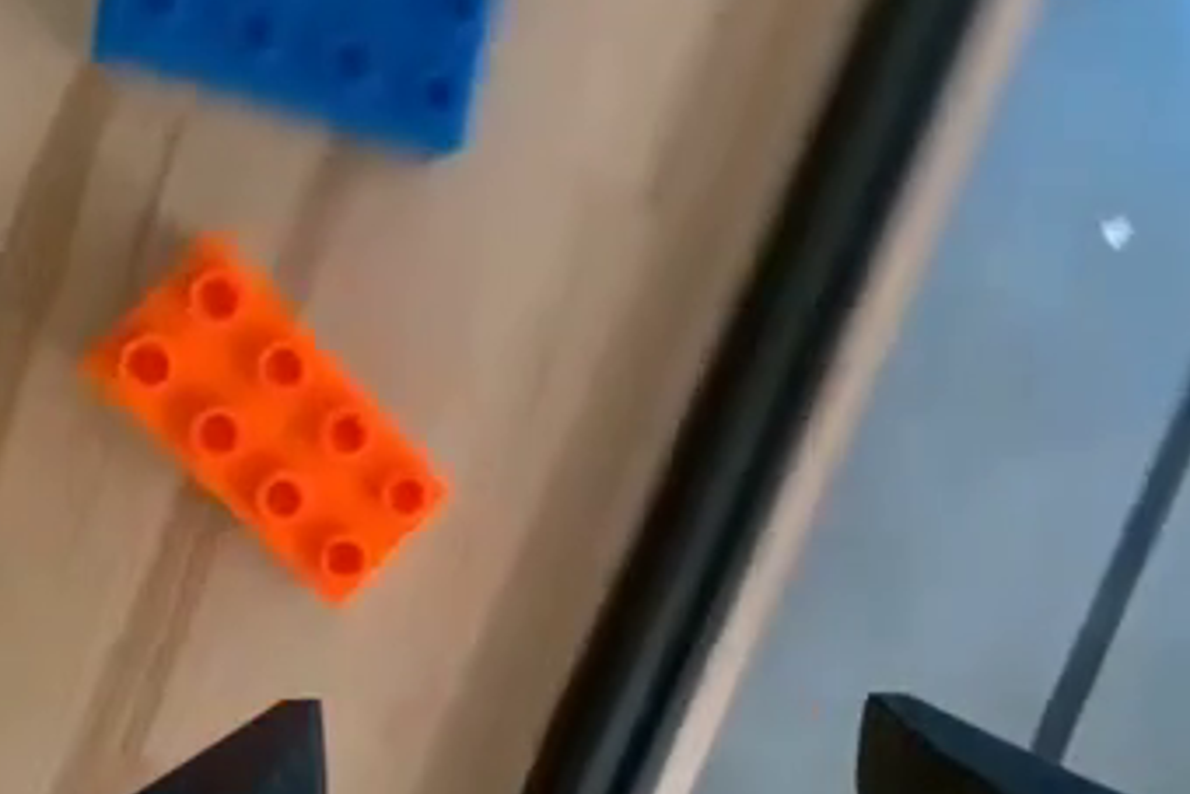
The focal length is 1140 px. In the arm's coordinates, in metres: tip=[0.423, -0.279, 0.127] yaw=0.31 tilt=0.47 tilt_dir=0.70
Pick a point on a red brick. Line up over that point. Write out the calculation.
Red brick: pixel (271, 414)
Where the gripper would land: (297, 544)
Offset right in the picture ≈ -0.004 m
Offset up in the picture ≈ 0.023 m
Picture right, in the arm's axes = (cos(yaw), sin(yaw)) = (cos(0.31), sin(0.31)) = (0.952, 0.305)
Picture up, in the arm's axes = (-sin(yaw), cos(yaw)) = (-0.305, 0.952)
Move = offset right · picture right + offset up · picture up = -0.004 · (0.952, 0.305) + 0.023 · (-0.305, 0.952) = (-0.011, 0.021) m
New position = tip + move = (0.423, -0.279) + (-0.011, 0.021) = (0.412, -0.258) m
Length of the move = √((-0.011)² + 0.021²) = 0.024 m
Lined up before the move (within 0.02 m)? 0.024 ≥ 0.02, so no
